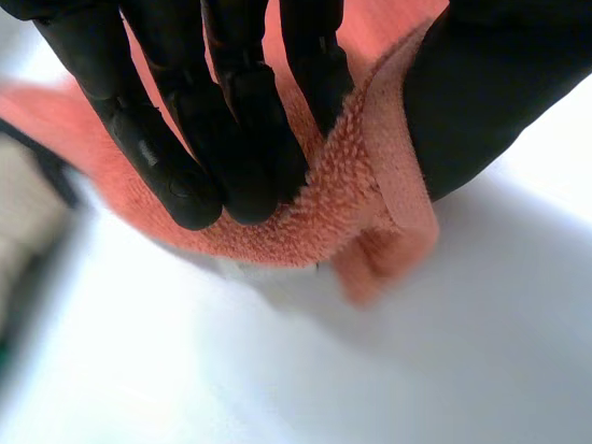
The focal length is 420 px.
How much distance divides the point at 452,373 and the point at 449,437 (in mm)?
26

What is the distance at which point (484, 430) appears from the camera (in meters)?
0.18

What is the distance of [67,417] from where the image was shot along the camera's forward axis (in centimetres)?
21.4

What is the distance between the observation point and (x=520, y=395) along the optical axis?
0.18 m

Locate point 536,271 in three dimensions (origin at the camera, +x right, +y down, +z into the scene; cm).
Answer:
(11.0, 2.3, 19.2)

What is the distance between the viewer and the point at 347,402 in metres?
0.19

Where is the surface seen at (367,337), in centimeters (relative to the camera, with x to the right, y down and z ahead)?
(3.4, 5.5, 19.9)

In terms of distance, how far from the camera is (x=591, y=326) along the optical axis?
18.0 cm

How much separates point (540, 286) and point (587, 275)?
0.79 inches

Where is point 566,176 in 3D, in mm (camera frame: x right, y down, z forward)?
(131, -22, 203)

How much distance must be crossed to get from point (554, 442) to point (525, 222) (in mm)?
96

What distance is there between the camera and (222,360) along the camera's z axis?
0.676 feet

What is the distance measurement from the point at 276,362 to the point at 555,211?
0.15 metres

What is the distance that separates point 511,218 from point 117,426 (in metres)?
0.22

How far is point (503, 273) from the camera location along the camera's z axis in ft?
0.64

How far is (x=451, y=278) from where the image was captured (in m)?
0.20

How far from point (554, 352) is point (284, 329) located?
0.396 ft

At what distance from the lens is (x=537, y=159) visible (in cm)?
20.9
